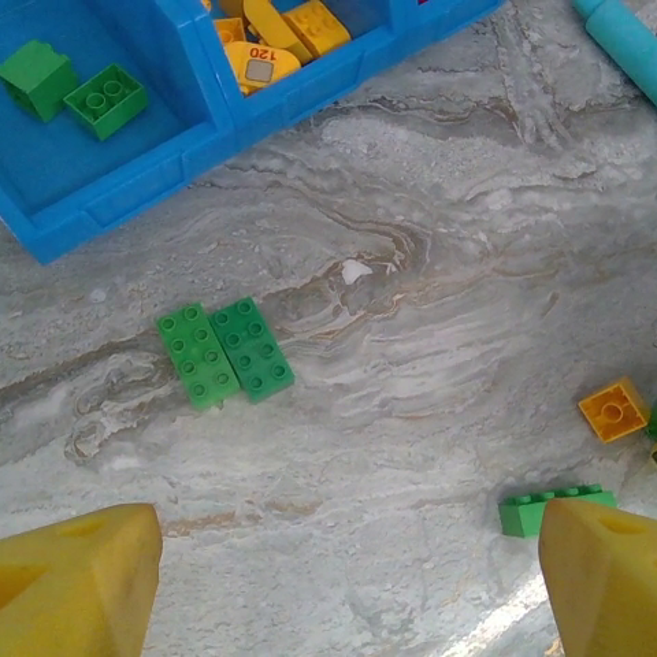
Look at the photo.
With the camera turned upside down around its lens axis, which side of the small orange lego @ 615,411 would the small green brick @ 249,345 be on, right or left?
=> Right
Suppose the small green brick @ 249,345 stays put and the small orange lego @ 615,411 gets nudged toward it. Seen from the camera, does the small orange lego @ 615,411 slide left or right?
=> Left
